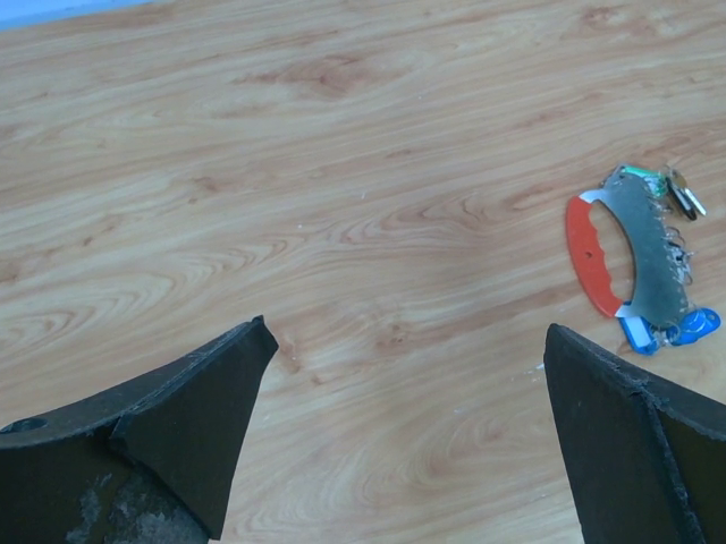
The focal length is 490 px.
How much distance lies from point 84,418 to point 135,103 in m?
0.496

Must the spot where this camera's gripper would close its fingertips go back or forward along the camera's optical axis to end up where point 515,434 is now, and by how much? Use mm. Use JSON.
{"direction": "forward", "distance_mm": 231}

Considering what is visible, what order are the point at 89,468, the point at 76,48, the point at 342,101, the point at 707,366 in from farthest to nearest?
the point at 76,48, the point at 342,101, the point at 707,366, the point at 89,468

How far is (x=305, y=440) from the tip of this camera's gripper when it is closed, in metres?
0.269

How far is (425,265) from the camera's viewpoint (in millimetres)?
432

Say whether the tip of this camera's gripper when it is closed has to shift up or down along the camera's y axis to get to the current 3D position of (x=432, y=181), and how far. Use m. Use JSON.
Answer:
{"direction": "up", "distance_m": 0.104}

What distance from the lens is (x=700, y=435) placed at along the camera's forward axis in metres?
0.070

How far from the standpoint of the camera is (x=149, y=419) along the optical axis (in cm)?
8.6

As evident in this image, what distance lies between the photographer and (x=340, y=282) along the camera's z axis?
0.430 meters

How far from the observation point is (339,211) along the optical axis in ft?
1.487

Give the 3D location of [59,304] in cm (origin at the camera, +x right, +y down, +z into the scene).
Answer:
(-25.4, 2.7, 43.4)

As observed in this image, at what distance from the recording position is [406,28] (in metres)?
0.525

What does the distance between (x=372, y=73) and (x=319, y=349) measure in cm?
28.9

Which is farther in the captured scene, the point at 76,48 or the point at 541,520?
the point at 76,48

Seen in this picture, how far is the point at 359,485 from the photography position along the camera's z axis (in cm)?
37.3

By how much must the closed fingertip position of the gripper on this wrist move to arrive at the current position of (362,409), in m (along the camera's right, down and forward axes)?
(-0.012, 0.091, 0.243)

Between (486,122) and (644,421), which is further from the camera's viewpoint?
(486,122)

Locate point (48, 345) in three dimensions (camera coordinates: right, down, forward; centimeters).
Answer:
(-25.6, 6.0, 42.2)

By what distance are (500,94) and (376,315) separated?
265 millimetres

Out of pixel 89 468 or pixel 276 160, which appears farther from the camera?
pixel 276 160

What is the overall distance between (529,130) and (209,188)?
313 mm

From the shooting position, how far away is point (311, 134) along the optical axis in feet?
1.585

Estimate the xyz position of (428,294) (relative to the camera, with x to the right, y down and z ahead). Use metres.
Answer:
(0.057, 0.019, 0.423)

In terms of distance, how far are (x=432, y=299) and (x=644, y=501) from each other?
1.111 ft

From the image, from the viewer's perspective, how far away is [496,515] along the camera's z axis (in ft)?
1.182

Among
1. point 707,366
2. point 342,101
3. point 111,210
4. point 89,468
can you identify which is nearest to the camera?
point 89,468

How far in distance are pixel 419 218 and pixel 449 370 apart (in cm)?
14.0
